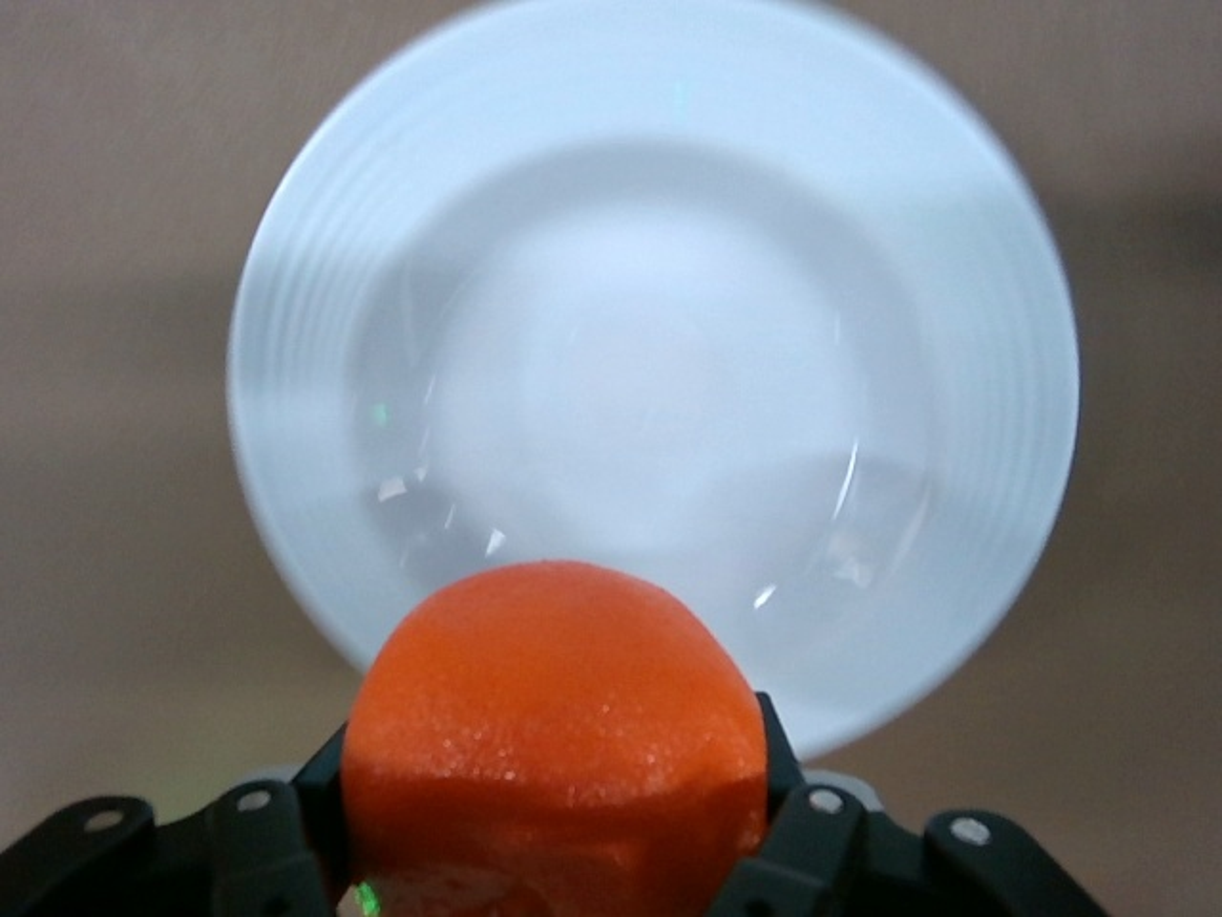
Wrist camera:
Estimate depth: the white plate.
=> Close to 19.6 centimetres.
